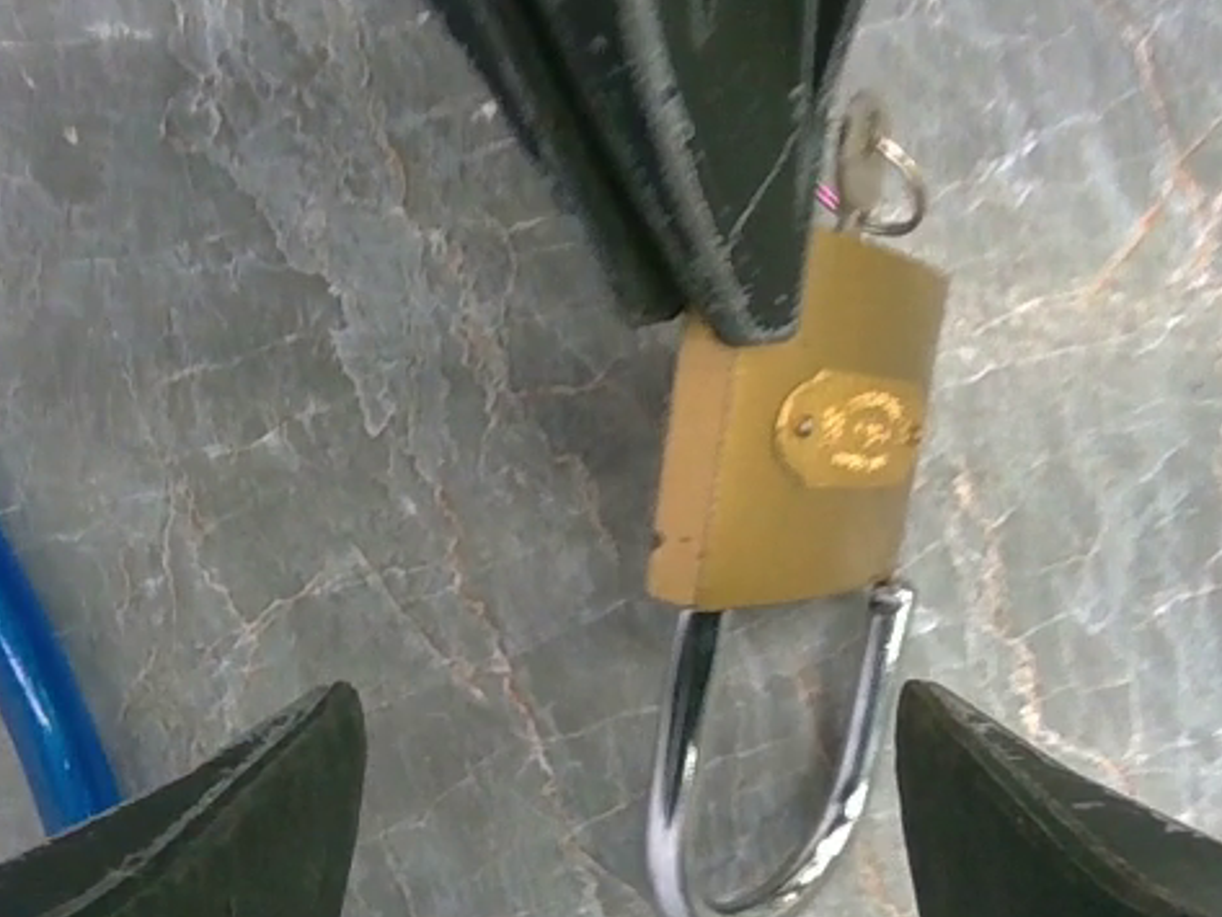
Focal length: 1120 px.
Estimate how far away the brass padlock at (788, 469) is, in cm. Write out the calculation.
Physical size ≈ 5.0 cm
Endpoints: (768, 602), (827, 230)
Apparent size = √((827 − 768)² + (602 − 230)²) = 377 px
Depth = focal length × physical size / apparent size = 1120 × 5.0 / 377 = 14.9 cm
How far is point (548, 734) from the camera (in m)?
0.201
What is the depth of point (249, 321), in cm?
20.0
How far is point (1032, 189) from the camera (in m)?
0.199
